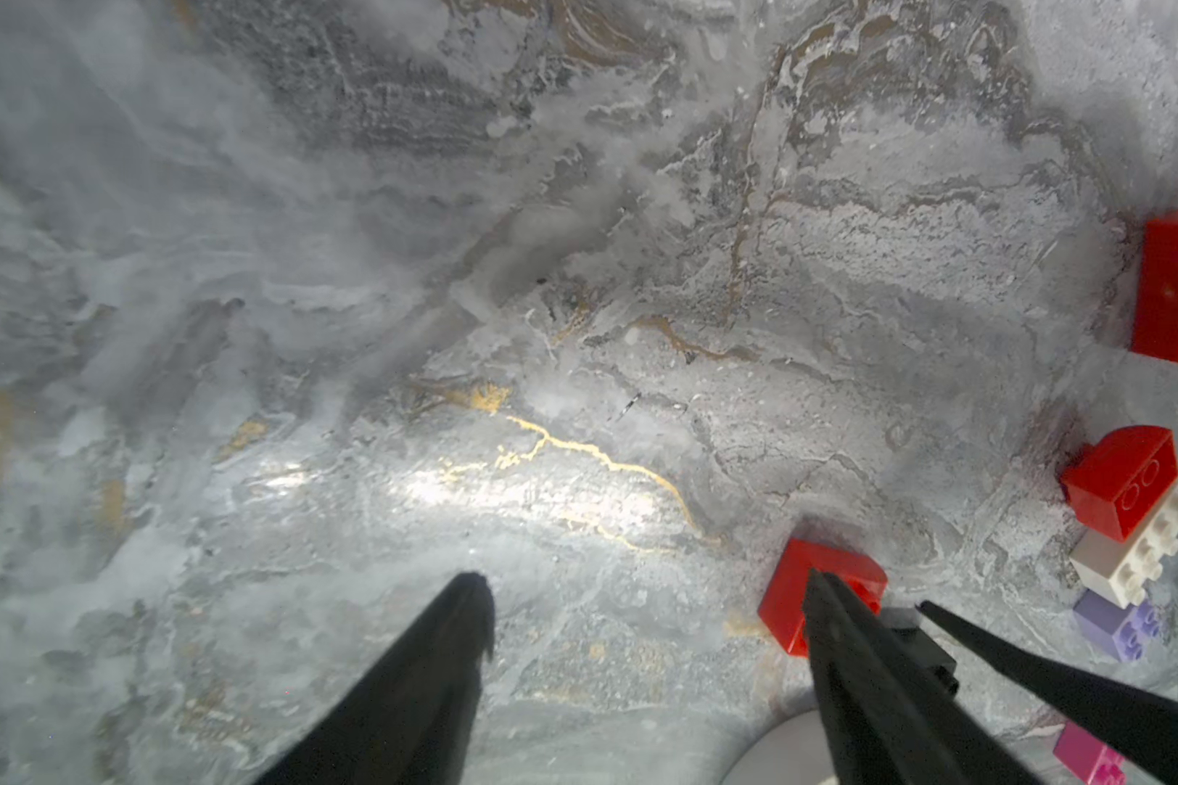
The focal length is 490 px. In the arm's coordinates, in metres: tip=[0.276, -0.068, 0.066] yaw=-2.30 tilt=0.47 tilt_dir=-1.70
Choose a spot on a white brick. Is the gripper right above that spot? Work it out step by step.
White brick: pixel (1112, 565)
Spot straight below the gripper: (575, 464)
Offset right in the image ≈ 0.276 m
Offset up in the image ≈ -0.098 m
Image right, in the arm's axes = (cos(yaw), sin(yaw)) = (cos(-2.30), sin(-2.30)) = (-0.666, -0.746)
Image up, in the arm's axes = (-sin(yaw), cos(yaw)) = (0.746, -0.666)
Move = offset right · image right + offset up · image up = 0.276 · (-0.666, -0.746) + (-0.098) · (0.746, -0.666) = (-0.257, -0.141) m
New position = tip + move = (0.276, -0.068) + (-0.257, -0.141) = (0.019, -0.209) m
Length of the move = √((-0.257)² + (-0.141)²) = 0.293 m
Lined up (within 0.02 m)? 0.293 ≥ 0.02, so no
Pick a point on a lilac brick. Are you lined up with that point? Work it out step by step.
Lilac brick: pixel (1117, 629)
Spot straight below the gripper: (575, 464)
Offset right in the image ≈ 0.292 m
Offset up in the image ≈ -0.139 m
Image right, in the arm's axes = (cos(yaw), sin(yaw)) = (cos(-2.30), sin(-2.30)) = (-0.666, -0.746)
Image up, in the arm's axes = (-sin(yaw), cos(yaw)) = (0.746, -0.666)
Move = offset right · image right + offset up · image up = 0.292 · (-0.666, -0.746) + (-0.139) · (0.746, -0.666) = (-0.298, -0.125) m
New position = tip + move = (0.276, -0.068) + (-0.298, -0.125) = (-0.022, -0.193) m
Length of the move = √((-0.298)² + (-0.125)²) = 0.323 m
Lined up (within 0.02 m)? 0.323 ≥ 0.02, so no
